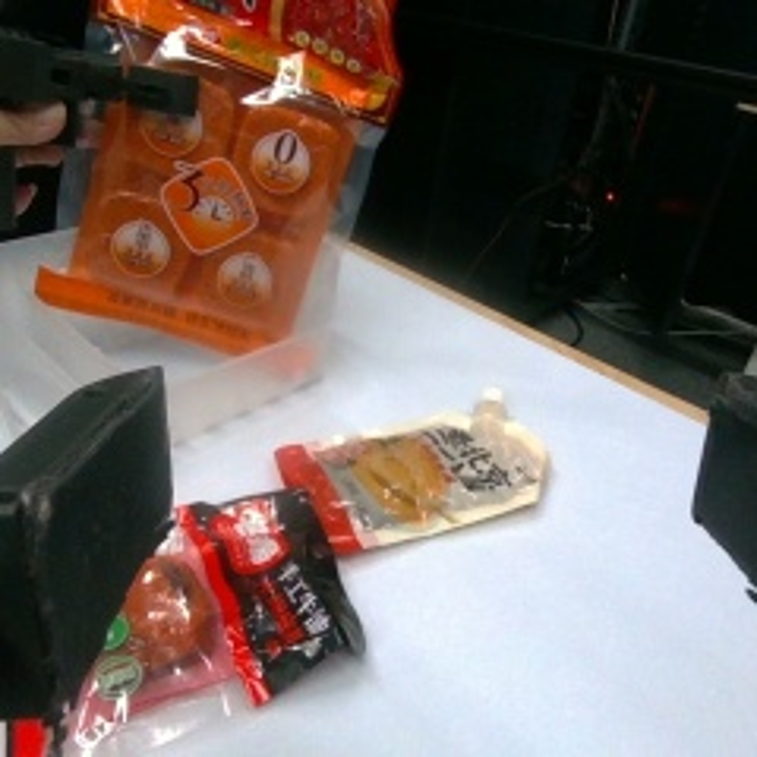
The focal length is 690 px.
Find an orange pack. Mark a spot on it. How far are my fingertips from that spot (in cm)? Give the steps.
Where the fingertips would meet: pixel (418, 417), depth ~ 11.2 cm
Orange pack: pixel (225, 193), depth ~ 43.5 cm
Forward = object depth - fingertip depth = 43.5 - 11.2 = 32.3 cm
Right of the fingertips ~ -9.7 cm
Down from the fingertips ~ -12.3 cm
Total distance = sqrt(forward**2 + right**2 + down**2) = sqrt(32.3**2 + (-9.7)**2 + (-12.3)**2) = 35.9 cm
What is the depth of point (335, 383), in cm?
50.0
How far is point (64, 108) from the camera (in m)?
0.382
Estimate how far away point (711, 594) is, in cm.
36.2
